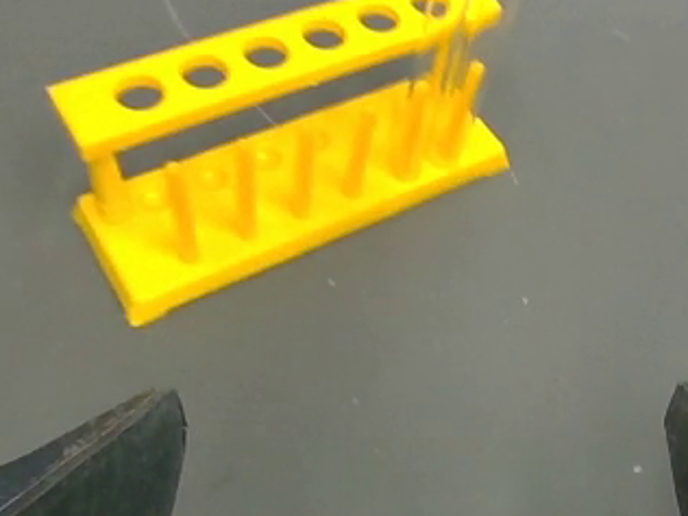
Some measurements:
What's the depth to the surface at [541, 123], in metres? 0.535 metres
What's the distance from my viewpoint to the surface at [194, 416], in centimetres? 40.5 centimetres
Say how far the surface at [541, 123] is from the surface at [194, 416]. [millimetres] 284 millimetres
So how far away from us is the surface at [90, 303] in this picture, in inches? 17.1 inches
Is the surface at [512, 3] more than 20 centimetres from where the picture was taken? yes
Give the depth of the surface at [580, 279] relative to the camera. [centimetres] 46.9 centimetres
